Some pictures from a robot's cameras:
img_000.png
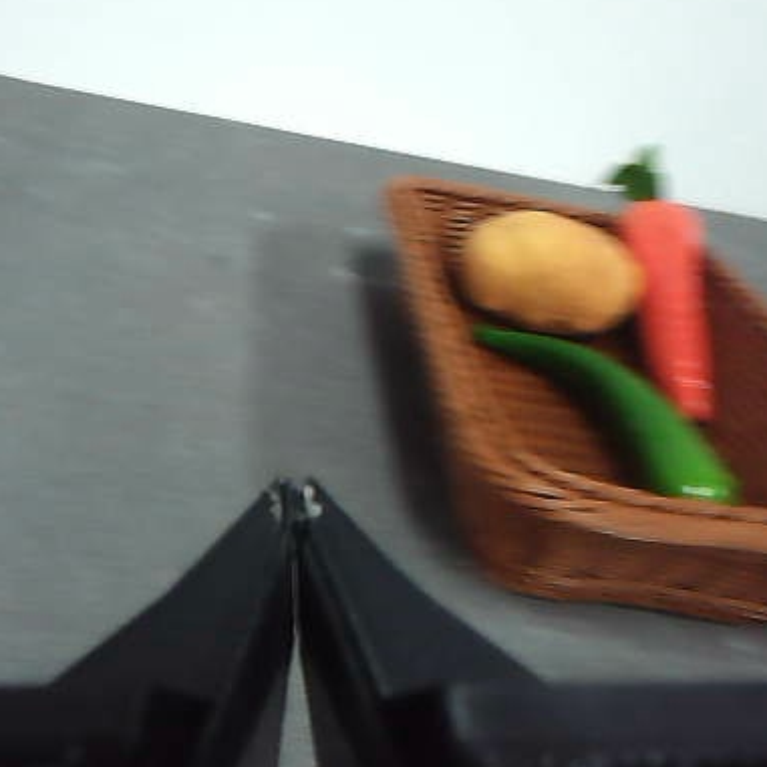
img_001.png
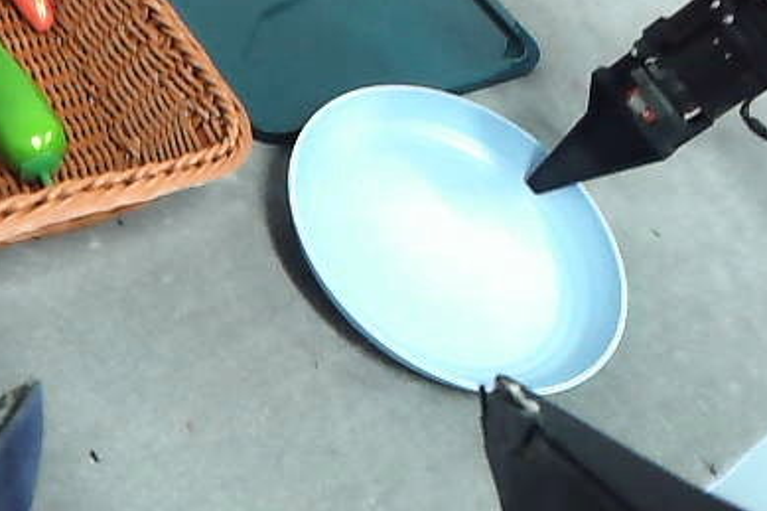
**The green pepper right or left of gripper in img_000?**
right

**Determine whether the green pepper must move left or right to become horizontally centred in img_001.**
right

